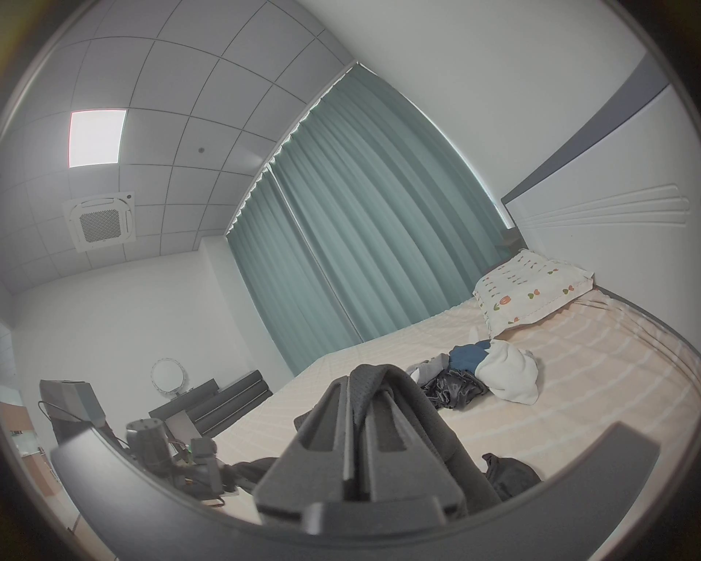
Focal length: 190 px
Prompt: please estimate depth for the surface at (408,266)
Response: approximately 5.4ft

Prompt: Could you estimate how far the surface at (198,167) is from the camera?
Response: approximately 5.3ft

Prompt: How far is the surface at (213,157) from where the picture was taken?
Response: approximately 5.4ft

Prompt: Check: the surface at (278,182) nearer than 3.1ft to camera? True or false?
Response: false

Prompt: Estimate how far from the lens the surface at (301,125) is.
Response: approximately 6.0ft

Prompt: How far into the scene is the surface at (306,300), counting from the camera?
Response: approximately 7.7ft

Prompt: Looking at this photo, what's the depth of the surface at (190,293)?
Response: approximately 8.3ft

